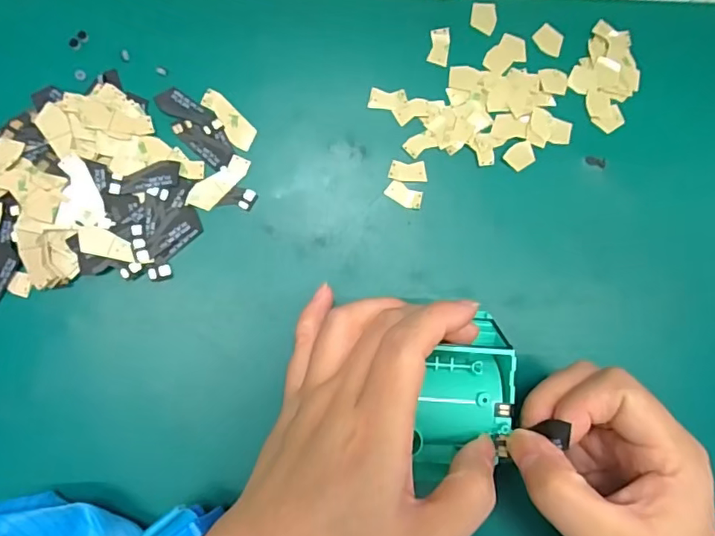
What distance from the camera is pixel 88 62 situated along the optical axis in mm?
283

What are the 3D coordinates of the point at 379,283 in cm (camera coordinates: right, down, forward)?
(1.2, 0.8, 28.0)

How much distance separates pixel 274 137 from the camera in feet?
0.940

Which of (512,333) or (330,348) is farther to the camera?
(512,333)

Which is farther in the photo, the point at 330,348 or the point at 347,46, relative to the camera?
the point at 347,46

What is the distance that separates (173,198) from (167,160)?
20 mm

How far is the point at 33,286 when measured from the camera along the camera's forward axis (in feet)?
0.883

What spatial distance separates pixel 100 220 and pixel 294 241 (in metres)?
0.099

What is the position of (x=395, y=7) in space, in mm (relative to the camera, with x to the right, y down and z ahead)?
(21, -148, 299)

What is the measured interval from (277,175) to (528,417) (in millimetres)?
175

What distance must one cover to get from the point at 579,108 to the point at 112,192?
0.847 ft

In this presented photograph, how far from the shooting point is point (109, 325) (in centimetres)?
27.7

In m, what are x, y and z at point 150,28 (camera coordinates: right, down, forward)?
(-0.113, -0.131, 0.288)

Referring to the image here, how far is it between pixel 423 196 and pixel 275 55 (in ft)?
0.373

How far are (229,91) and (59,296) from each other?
14.0cm

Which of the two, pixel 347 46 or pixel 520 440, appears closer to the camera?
pixel 520 440

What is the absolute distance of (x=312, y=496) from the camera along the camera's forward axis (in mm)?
204

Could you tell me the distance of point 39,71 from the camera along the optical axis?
0.284m

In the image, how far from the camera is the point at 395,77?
29.5 cm

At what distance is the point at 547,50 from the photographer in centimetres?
30.1

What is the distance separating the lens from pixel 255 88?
289 millimetres
